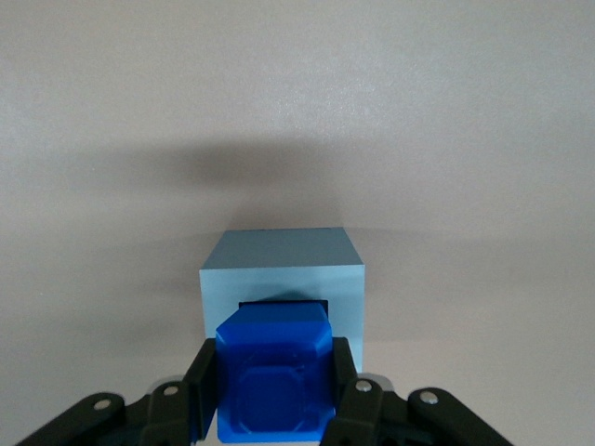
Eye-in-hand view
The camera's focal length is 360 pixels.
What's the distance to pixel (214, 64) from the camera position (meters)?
0.240 m

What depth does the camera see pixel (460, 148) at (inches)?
10.2 in

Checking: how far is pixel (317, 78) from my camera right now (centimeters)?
24.4 cm

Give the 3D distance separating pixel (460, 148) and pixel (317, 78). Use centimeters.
11.4 cm

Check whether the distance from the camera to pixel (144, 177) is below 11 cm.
No

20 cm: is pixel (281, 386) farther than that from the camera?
No

